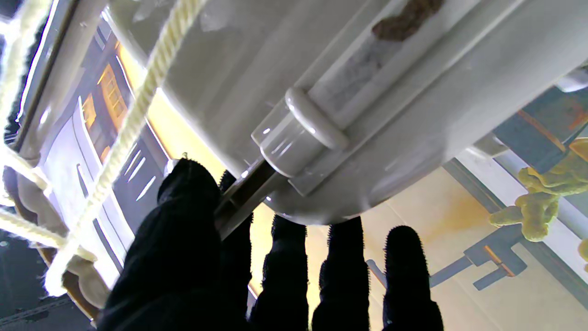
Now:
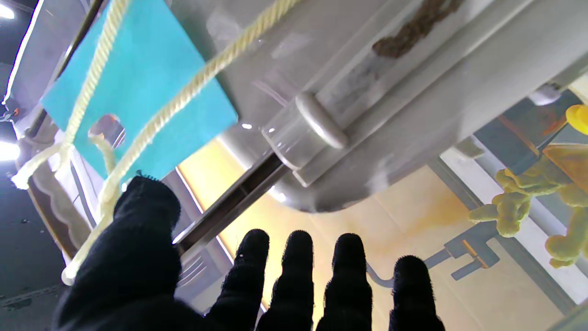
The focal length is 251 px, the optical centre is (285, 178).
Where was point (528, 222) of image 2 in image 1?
[557, 224]
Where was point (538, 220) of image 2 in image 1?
[568, 222]
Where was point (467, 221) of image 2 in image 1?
[489, 226]
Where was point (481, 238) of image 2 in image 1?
[505, 244]
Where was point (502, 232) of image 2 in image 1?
[528, 236]
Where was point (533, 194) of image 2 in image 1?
[561, 194]
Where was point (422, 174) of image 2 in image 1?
[437, 176]
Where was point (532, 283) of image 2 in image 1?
[564, 292]
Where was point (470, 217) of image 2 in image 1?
[492, 221]
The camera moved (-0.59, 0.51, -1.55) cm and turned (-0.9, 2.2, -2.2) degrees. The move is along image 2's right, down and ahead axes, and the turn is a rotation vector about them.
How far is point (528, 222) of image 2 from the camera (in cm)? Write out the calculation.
In image 1: (557, 224)
Lens distortion: too large to triangulate
Estimated depth ≈ 30.4 cm
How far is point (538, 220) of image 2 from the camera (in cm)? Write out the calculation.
In image 1: (568, 222)
Lens distortion: too large to triangulate
Estimated depth ≈ 30.0 cm
